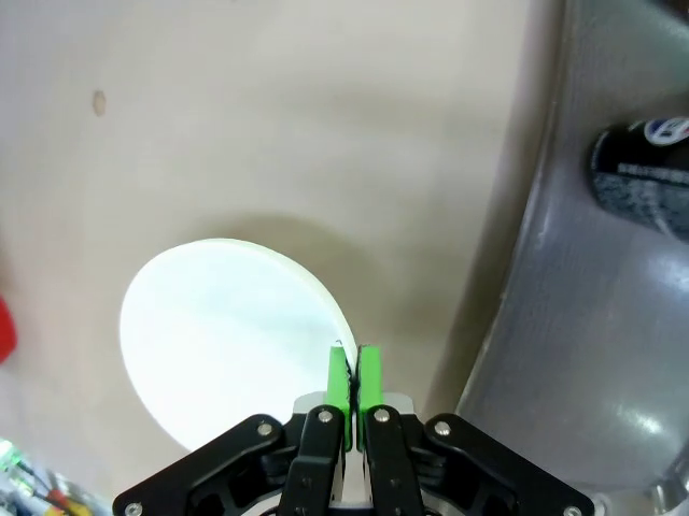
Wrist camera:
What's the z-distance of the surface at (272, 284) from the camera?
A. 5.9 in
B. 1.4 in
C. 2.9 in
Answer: A
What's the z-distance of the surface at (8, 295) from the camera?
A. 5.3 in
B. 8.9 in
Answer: B
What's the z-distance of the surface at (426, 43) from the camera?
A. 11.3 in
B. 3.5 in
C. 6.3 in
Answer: C
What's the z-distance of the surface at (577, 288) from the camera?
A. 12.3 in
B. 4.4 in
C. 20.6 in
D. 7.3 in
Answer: D
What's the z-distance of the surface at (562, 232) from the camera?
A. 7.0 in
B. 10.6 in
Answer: A
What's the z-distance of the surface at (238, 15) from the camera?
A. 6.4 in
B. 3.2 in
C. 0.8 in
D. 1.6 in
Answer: A
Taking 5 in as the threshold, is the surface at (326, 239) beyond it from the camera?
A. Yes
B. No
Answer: A
